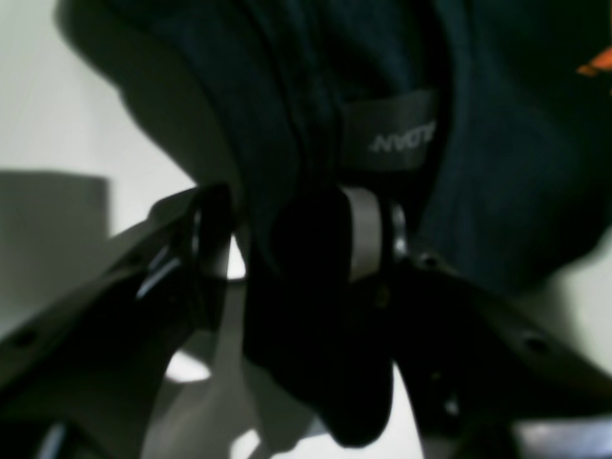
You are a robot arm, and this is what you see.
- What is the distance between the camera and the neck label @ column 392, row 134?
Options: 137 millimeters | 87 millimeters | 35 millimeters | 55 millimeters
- 137 millimeters
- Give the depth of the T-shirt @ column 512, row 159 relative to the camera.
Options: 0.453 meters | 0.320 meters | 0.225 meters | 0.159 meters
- 0.159 meters
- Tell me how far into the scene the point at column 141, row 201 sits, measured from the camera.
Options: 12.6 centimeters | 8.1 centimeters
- 12.6 centimeters
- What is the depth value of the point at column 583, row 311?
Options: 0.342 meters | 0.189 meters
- 0.189 meters
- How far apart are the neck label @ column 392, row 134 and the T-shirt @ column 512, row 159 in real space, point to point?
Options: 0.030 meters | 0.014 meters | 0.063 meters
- 0.063 meters
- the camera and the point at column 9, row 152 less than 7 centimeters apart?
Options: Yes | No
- No
